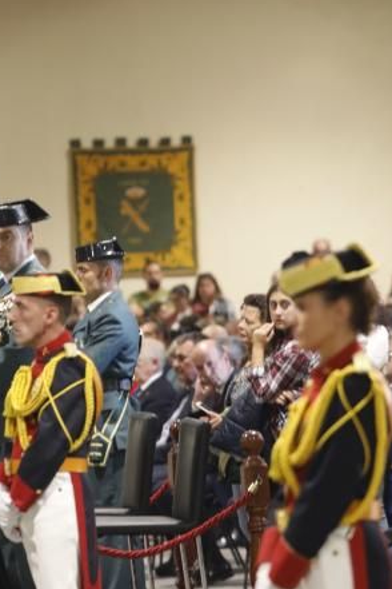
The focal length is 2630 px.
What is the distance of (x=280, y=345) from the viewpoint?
31.2ft

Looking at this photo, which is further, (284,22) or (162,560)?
(284,22)

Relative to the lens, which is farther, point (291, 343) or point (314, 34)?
point (314, 34)

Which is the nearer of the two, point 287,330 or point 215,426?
point 287,330

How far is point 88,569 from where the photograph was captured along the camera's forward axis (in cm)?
694

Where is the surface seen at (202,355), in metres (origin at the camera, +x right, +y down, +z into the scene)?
(0.03, 0.32, 13.71)

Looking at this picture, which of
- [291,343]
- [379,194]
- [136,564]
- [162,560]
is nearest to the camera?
[291,343]

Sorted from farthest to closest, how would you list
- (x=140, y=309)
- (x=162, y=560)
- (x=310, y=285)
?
(x=140, y=309)
(x=162, y=560)
(x=310, y=285)

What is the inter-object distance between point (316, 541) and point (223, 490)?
26.5ft

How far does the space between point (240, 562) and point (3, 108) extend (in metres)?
11.1

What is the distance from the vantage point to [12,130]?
24.1m

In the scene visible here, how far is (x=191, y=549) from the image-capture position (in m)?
12.5

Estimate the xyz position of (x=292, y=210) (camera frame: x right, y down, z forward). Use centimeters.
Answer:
(94, -82, 2563)

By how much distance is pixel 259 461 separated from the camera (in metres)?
8.87

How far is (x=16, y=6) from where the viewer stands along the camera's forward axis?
24.0 m

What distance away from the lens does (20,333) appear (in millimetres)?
7188

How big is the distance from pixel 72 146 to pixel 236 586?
11.8 meters

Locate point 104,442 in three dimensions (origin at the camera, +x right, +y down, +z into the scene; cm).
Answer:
(-36, 59, 1050)

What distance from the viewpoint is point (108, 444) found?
10502 mm

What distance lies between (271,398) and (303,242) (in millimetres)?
16457

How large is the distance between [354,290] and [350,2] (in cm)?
2086

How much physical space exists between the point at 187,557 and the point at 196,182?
48.8 ft

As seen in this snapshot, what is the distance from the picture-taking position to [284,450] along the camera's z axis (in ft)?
16.8
